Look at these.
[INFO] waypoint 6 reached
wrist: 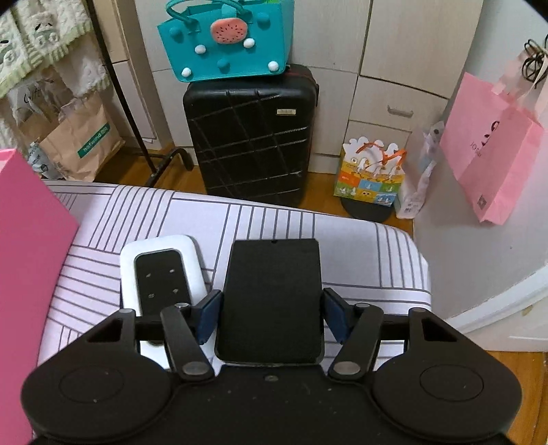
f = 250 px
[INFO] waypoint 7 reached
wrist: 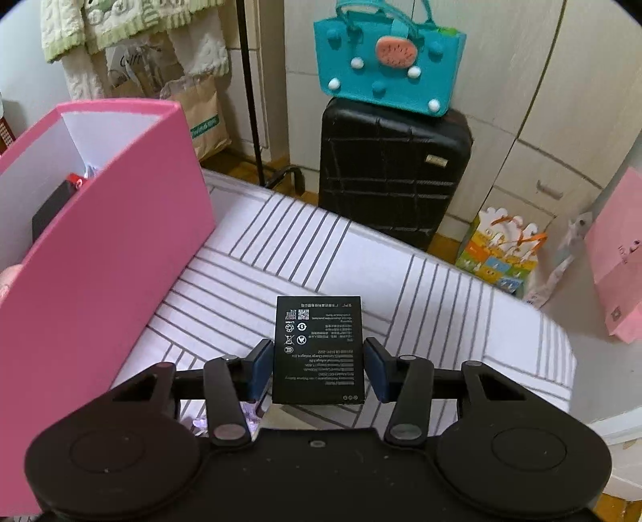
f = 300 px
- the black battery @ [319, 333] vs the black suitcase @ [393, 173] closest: the black battery
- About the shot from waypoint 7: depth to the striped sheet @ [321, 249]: 223 mm
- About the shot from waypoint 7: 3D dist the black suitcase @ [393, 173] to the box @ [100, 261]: 660 mm
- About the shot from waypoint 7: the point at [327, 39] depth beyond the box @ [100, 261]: 356 mm
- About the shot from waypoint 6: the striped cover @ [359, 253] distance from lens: 194 mm
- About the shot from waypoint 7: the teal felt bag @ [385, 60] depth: 463 mm
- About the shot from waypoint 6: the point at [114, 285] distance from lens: 177 mm
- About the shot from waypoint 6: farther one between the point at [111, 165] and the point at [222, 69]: the point at [111, 165]
